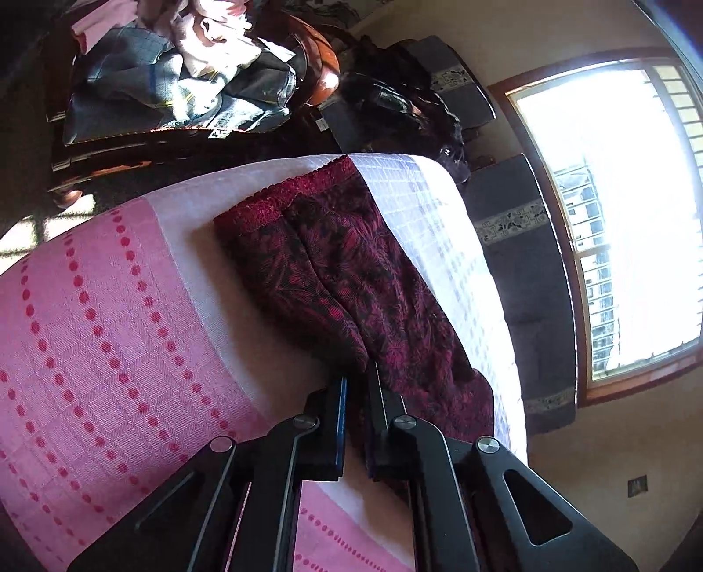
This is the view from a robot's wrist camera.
Query: What's the distance to the point at (161, 381) from the camera position in m?
Result: 0.067
Query: Tell me how far into the scene the point at (480, 291) sits, measured from the camera. Report lengths in m.
Result: 0.365
Query: Please tell me the depth of the point at (135, 257) as seen from the camera. Report lengths in m.
Result: 0.068
Query: Please report the distance between the lens and the point at (402, 155). Report lengths in m.
Result: 0.281
